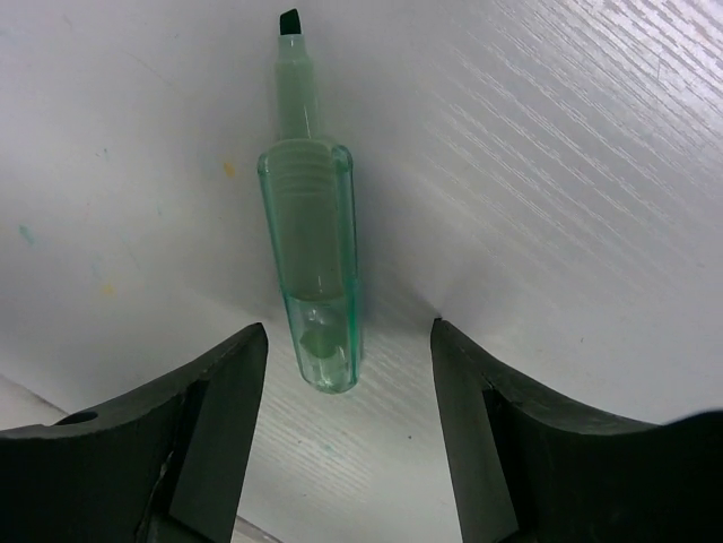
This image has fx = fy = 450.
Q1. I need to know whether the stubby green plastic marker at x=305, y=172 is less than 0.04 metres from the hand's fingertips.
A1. nope

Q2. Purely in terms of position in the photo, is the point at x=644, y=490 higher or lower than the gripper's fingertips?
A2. lower

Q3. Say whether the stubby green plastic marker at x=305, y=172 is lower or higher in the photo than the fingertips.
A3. higher

